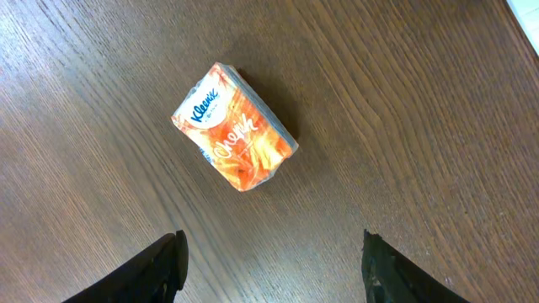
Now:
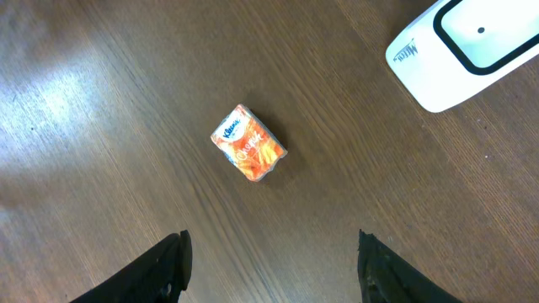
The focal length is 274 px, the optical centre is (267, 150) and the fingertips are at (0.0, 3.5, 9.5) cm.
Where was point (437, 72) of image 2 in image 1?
out of view
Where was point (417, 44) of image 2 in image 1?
out of view
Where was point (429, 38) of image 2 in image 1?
out of view
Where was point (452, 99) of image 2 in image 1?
out of view
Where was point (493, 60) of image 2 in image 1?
out of view
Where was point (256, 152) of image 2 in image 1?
[247, 147]
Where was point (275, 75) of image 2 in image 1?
[283, 6]
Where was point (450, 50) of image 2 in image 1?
out of view
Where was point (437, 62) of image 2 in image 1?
out of view
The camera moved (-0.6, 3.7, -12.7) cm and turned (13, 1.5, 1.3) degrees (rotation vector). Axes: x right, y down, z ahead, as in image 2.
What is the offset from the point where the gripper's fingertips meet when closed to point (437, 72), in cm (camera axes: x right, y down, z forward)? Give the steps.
In image 1: out of view, so can't triangulate
Depth ≈ 25.7 cm
Right of the camera ≈ 16.2 cm
Down from the camera ≈ -7.4 cm
Offset = (right, down, depth) - fingertips = (16.2, -7.4, 25.7) - (0.0, 3.5, 9.5) = (16.2, -10.9, 16.2) cm
Between the fingers? no
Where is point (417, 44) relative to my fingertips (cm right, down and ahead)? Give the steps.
In image 1: out of view, so can't triangulate
Depth ≈ 25.9 cm
Right of the camera ≈ 14.3 cm
Down from the camera ≈ -10.2 cm
Offset = (right, down, depth) - fingertips = (14.3, -10.2, 25.9) - (0.0, 3.5, 9.5) = (14.3, -13.7, 16.4) cm
Between the fingers? no
